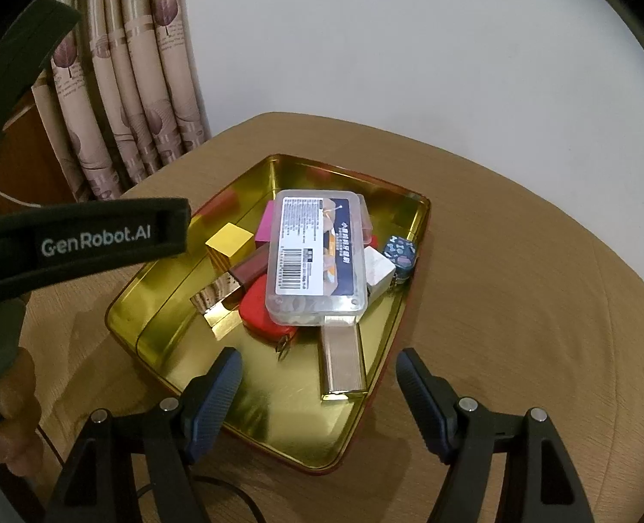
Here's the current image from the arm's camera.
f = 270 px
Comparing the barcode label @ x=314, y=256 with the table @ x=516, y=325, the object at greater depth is the table.
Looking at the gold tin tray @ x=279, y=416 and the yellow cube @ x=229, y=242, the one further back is the yellow cube.
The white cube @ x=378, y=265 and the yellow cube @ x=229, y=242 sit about 123 mm from each other.
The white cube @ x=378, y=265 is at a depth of 200 mm.
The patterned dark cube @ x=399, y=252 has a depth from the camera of 217 mm.
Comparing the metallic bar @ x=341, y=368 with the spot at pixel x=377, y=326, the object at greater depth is the spot at pixel x=377, y=326.
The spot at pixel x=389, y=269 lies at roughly 198 mm from the camera.
